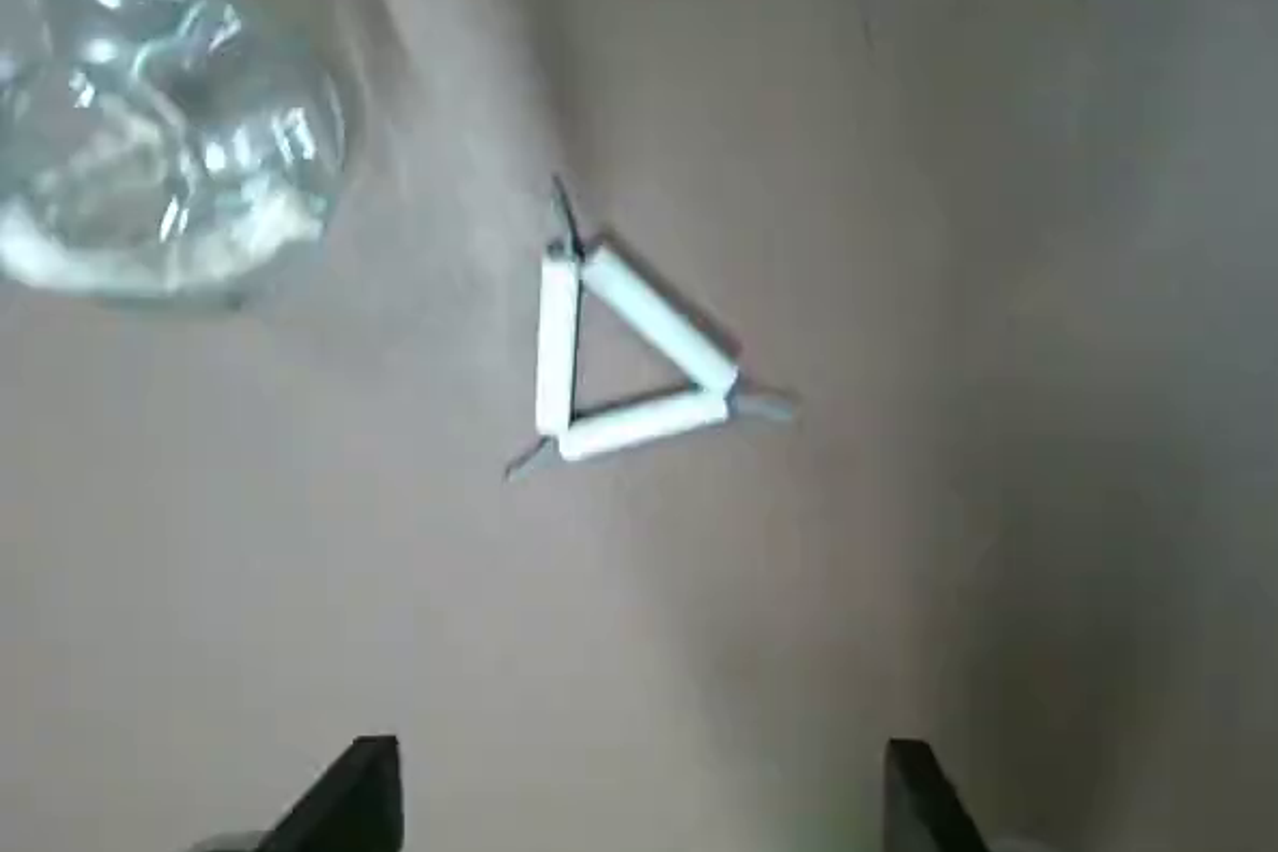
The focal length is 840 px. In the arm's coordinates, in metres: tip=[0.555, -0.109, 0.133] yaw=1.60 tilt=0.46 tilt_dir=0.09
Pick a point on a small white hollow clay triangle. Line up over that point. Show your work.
Small white hollow clay triangle: at (627, 368)
Spot straight below the gripper: (659, 411)
Error right in the image: about -0.010 m
Error up in the image: about 0.013 m
Image right, in the arm's axes = (cos(yaw), sin(yaw)) = (cos(1.60), sin(1.60)) = (-0.029, 1.000)
Image up, in the arm's axes = (-sin(yaw), cos(yaw)) = (-1.000, -0.029)
Move = error right * image right + error up * image up = -0.010 * (-0.029, 1.000) + 0.013 * (-1.000, -0.029) = (-0.013, -0.010) m
New position = tip + move = (0.555, -0.109) + (-0.013, -0.010) = (0.542, -0.119) m
Length of the move = sqrt((-0.013)^2 + (-0.010)^2) = 0.016 m
Lined up already (within 0.02 m)? 0.016 < 0.02, so yes
